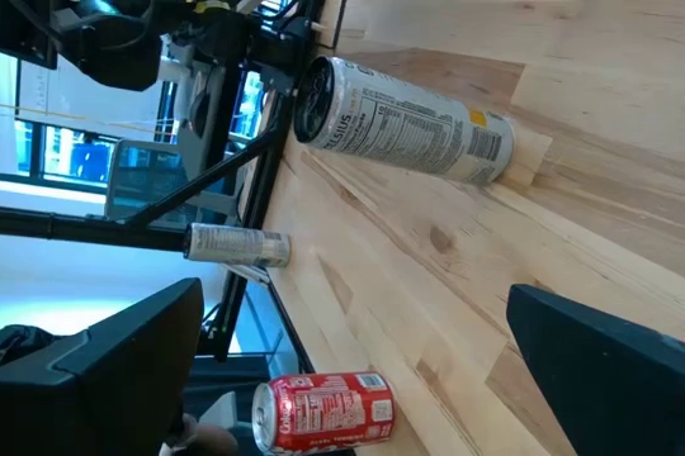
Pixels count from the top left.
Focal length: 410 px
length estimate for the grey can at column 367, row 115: 162 mm
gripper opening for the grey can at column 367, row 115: 54 mm
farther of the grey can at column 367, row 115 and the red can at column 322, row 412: the red can
